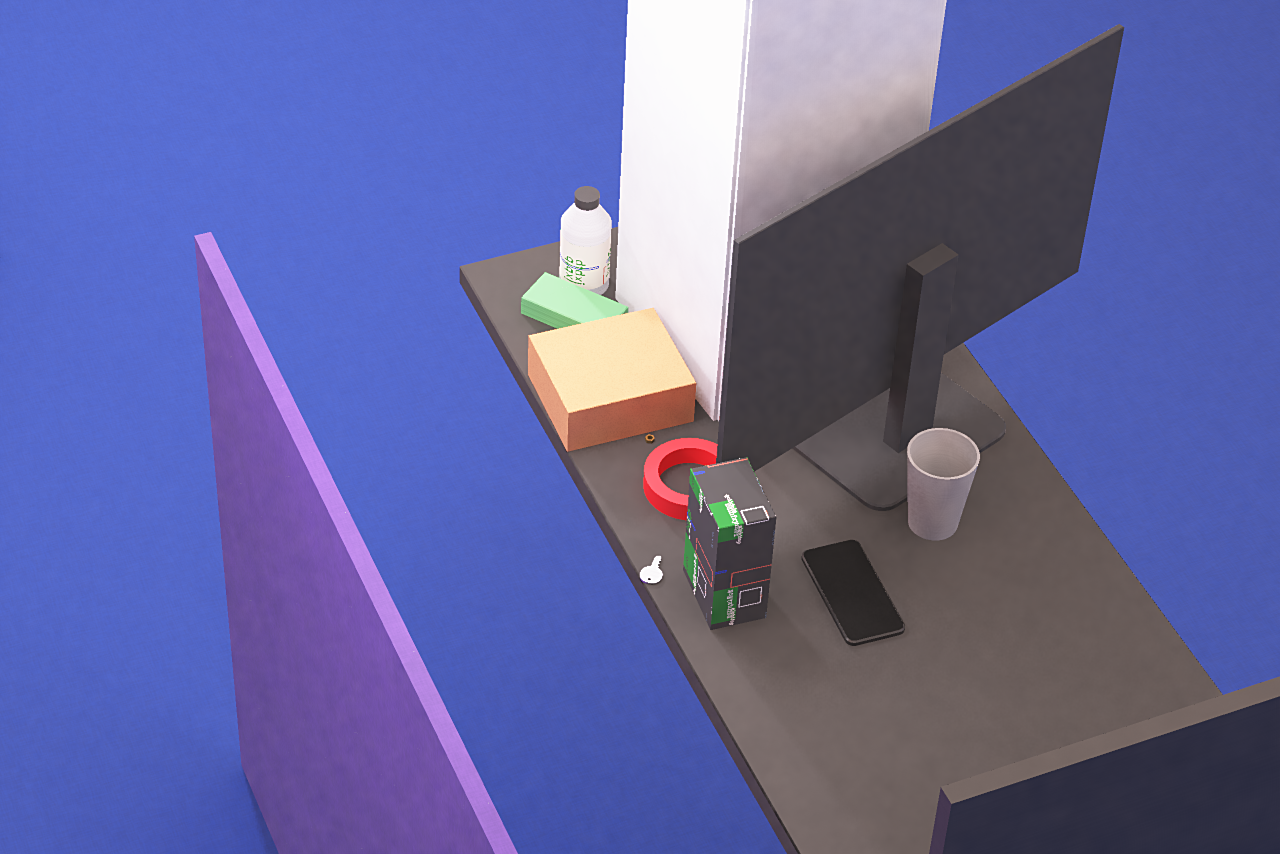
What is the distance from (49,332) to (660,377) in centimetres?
163.4

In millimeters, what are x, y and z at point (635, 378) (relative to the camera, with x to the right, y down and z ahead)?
(-5, -55, 3341)

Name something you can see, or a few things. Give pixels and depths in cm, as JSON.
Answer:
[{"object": "block", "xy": [566, 303], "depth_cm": 348.1}, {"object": "bottle", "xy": [586, 242], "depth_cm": 346.7}]

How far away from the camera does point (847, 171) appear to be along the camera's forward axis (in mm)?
3215

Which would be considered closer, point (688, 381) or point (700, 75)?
point (700, 75)

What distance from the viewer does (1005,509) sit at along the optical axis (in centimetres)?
330.2

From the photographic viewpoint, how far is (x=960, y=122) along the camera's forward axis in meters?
3.085

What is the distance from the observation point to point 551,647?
13.858 ft

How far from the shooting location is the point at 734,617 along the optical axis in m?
3.151

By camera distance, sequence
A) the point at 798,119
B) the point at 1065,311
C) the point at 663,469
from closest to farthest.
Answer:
the point at 798,119, the point at 663,469, the point at 1065,311

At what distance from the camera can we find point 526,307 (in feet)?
11.459

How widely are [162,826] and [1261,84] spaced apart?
2.465 meters

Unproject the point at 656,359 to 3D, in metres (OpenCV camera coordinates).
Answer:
(0.019, -0.078, 3.365)

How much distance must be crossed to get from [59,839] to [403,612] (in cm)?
61.1

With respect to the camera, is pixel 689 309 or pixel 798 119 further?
pixel 689 309

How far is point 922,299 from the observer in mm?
3185

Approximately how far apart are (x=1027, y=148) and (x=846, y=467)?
0.416 metres

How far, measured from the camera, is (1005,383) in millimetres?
4660
